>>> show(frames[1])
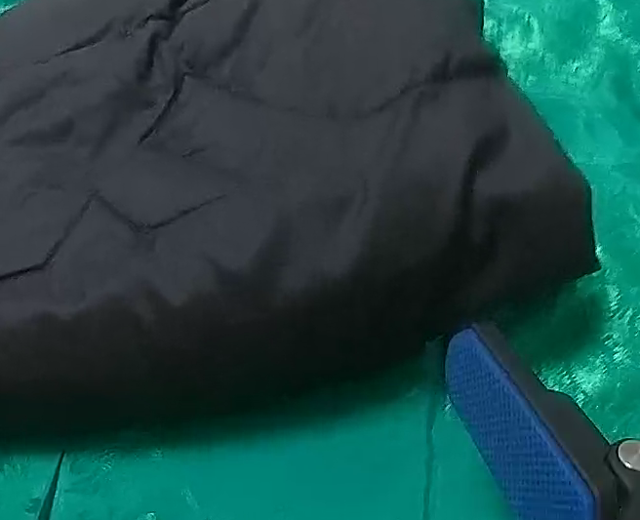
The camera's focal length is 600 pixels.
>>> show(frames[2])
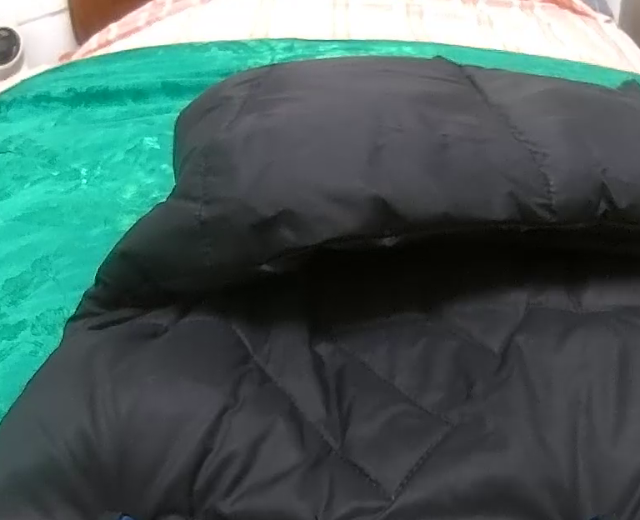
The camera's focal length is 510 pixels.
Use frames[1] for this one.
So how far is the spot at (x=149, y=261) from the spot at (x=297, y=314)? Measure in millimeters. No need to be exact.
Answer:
45 mm
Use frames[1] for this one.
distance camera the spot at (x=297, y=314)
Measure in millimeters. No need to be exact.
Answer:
160 mm
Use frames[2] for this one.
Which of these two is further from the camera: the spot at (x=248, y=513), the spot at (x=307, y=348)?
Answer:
the spot at (x=307, y=348)
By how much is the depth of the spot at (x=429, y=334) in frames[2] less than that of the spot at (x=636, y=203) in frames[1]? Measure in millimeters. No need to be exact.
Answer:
45 mm
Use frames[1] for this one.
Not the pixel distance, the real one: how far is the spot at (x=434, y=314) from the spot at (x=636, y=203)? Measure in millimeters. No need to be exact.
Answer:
93 mm
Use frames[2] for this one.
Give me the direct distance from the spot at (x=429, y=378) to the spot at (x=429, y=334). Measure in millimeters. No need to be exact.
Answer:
17 mm
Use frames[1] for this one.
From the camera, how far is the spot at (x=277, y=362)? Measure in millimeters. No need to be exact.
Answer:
170 mm
